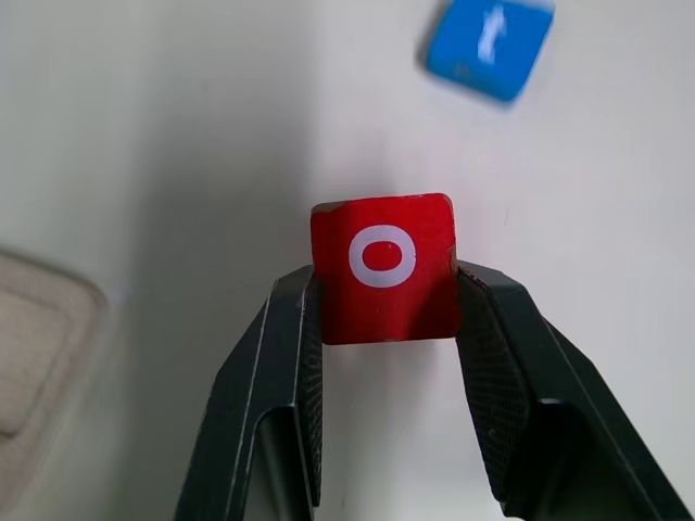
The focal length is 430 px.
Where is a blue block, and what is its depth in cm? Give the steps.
Location: (485, 43)
Edge pixels: (442, 20), (536, 57)
Span in the image = √((536 − 442)² + (57 − 20)²) = 101 px
Real span ≈ 3.1 cm
Distance = focal length × real span ÷ span in the image = 430 × 3.1 ÷ 101 = 13.2 cm
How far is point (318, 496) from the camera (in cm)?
7.5
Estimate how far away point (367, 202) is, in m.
0.093
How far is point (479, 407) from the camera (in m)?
0.080
